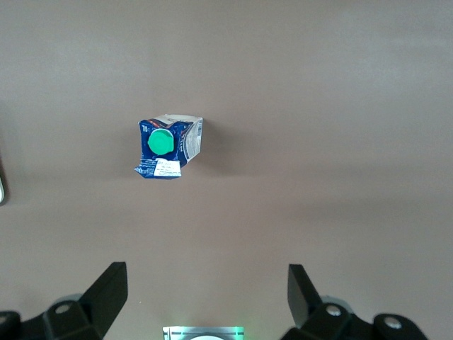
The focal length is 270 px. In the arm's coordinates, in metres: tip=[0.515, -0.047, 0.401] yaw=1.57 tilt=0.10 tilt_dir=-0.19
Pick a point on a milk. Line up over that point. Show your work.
Milk: pixel (168, 148)
Where the gripper would land: (224, 157)
Offset right in the picture ≈ -0.068 m
Offset up in the picture ≈ 0.046 m
Picture right, in the arm's axes = (cos(yaw), sin(yaw)) = (cos(1.57), sin(1.57)) = (0.001, 1.000)
Picture up, in the arm's axes = (-sin(yaw), cos(yaw)) = (-1.000, 0.001)
Move = offset right × picture right + offset up × picture up = -0.068 × (0.001, 1.000) + 0.046 × (-1.000, 0.001) = (-0.046, -0.068) m
Target = tip + move = (0.515, -0.047) + (-0.046, -0.068) = (0.469, -0.115) m
Length of the move = √((-0.046)² + (-0.068)²) = 0.082 m
Lined up to begin with (within 0.02 m)? 0.082 ≥ 0.02, so no
